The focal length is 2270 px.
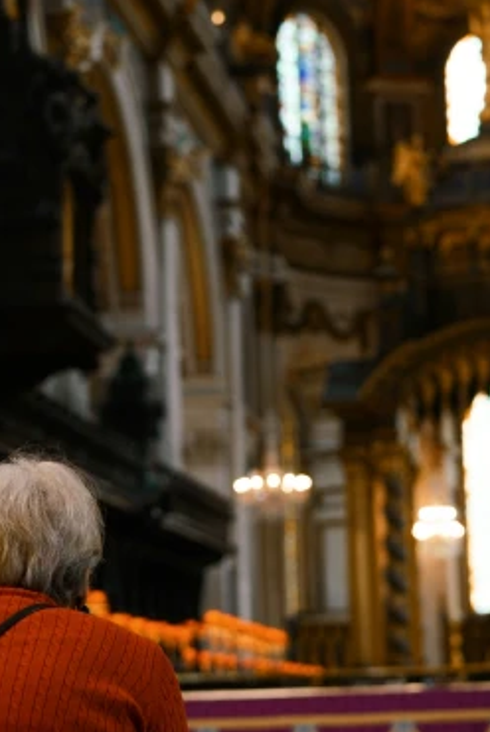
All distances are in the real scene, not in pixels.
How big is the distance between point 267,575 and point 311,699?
20.9 meters

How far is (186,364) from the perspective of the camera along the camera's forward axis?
28490 mm

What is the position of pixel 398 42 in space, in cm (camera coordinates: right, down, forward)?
(246, -521, 3630)

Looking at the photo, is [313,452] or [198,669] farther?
[313,452]

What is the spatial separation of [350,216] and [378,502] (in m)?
6.75

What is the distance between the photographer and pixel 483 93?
36414mm

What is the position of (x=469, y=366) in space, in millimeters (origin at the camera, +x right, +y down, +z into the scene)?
(2898, -1, 29296)

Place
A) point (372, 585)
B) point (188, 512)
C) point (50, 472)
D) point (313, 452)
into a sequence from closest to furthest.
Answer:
point (50, 472)
point (188, 512)
point (372, 585)
point (313, 452)

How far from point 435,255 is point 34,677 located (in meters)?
28.3

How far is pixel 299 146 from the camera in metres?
35.0

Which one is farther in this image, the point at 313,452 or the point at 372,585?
the point at 313,452

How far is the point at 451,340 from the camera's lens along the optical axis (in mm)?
29225

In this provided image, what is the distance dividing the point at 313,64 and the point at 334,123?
104cm

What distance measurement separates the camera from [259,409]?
104 ft

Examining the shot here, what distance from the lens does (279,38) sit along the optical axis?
35.0 m

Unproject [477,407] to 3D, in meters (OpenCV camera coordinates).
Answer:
(3.35, 0.60, 32.69)

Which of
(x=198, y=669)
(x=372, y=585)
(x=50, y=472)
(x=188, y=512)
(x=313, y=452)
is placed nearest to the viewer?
(x=50, y=472)

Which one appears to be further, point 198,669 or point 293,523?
point 293,523

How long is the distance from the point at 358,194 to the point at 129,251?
11.9 m

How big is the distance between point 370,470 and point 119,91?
8.26 meters

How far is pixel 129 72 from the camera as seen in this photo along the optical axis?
2384cm

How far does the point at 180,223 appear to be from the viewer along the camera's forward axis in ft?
89.6

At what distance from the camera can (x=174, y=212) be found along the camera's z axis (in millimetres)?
26213
